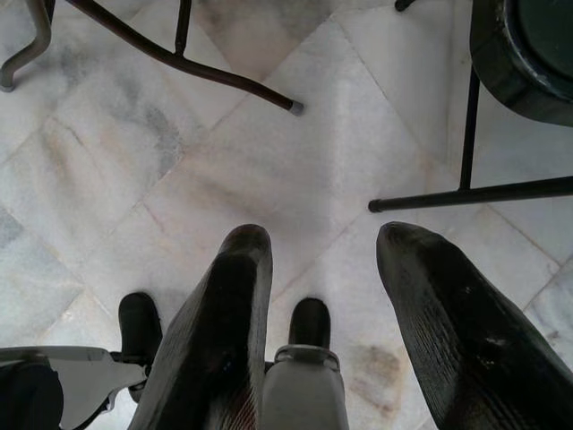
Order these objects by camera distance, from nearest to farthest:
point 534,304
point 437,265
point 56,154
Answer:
point 437,265, point 534,304, point 56,154

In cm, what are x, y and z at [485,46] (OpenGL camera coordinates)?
(15.8, 13.3, -28.6)

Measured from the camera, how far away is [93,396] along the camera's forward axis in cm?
42.0

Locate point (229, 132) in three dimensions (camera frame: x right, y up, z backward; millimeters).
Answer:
(-111, 156, -699)

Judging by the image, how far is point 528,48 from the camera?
10.02 inches

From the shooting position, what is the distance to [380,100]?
2.269 feet

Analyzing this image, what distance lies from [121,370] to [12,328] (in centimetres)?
33.9

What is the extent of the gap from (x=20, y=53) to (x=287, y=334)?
2.205ft

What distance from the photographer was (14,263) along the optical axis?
69.5 cm

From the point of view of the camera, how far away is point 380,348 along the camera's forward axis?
2.082 feet

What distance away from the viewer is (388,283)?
99mm

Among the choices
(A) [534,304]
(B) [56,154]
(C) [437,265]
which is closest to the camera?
(C) [437,265]

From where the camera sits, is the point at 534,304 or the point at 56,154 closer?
the point at 534,304

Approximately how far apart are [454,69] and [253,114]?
398 millimetres

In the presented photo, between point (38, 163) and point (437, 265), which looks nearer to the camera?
point (437, 265)

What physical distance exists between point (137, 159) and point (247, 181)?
0.732ft

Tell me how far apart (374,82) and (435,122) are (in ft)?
0.453

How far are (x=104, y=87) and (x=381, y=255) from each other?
0.790 metres

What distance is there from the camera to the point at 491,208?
2.156 ft

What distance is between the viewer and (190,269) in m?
0.669

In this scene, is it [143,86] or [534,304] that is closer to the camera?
[534,304]

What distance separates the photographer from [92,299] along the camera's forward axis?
674 mm

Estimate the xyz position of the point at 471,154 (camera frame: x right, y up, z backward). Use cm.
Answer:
(26.2, 8.3, -51.2)
